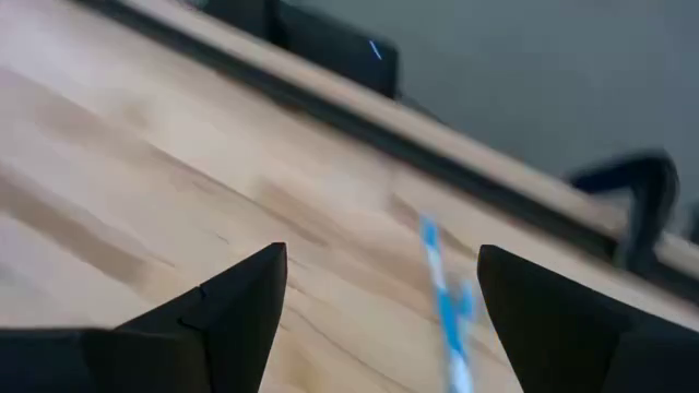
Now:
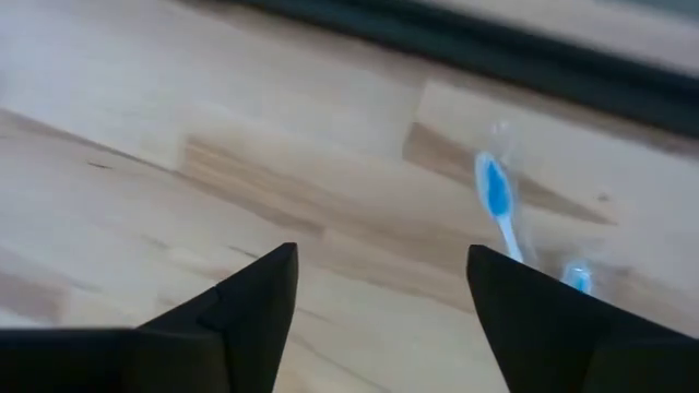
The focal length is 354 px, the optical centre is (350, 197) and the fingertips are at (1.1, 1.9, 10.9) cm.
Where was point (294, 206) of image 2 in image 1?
[315, 228]
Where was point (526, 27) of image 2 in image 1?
[448, 154]
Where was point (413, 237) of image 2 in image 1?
[384, 258]
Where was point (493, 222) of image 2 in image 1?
[429, 255]
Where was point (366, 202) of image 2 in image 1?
[358, 233]
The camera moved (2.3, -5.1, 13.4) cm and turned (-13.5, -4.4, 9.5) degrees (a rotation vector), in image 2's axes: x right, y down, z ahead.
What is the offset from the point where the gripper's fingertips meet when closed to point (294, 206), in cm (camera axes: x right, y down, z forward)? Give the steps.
In image 1: (315, 228)
Lens distortion: small
Corrected for the turn = (315, 228) rotated by (13.5, 4.4, -9.5) degrees = (341, 148)
Shift in y = 148 - 206 = -58 px
Pixels from centre = 148 - 197 = -49 px
Depth = (focal length * move down - pixels from centre * move ahead) / shift = (354 * (-5.1) - (-49) * 13.4) / (-58) = (-1805.4 - (-656.6)) / (-58) = -1148.8 / (-58) = 19.8 cm
Right of the camera = (x - centre x) * depth / focal length = (294 - 350) * 19.8 / 354 = -3.1 cm
Down from the camera = (y - centre y) * depth / focal length = (206 - 197) * 19.8 / 354 = 0.5 cm
Offset = (right, down, depth) - fingertips = (-3.1, 0.5, 19.8) - (1.1, 1.9, 10.9) = (-4.2, -1.4, 8.9) cm
Between the fingers? no
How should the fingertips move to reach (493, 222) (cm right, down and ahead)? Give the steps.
In image 1: (429, 255)
Lens distortion: small
Corrected for the turn = (429, 255) rotated by (13.5, 4.4, -9.5) degrees = (459, 155)
Shift in y = 155 - 222 = -67 px
Pixels from centre = 155 - 197 = -42 px
Depth = (focal length * move down - pixels from centre * move ahead) / shift = (354 * (-5.1) - (-42) * 13.4) / (-67) = (-1805.4 - (-562.8)) / (-67) = -1242.6 / (-67) = 18.5 cm
Right of the camera = (x - centre x) * depth / focal length = (493 - 350) * 18.5 / 354 = 7.5 cm
Down from the camera = (y - centre y) * depth / focal length = (222 - 197) * 18.5 / 354 = 1.3 cm
Offset = (right, down, depth) - fingertips = (7.5, 1.3, 18.5) - (1.1, 1.9, 10.9) = (6.4, -0.6, 7.6) cm
Between the fingers? no
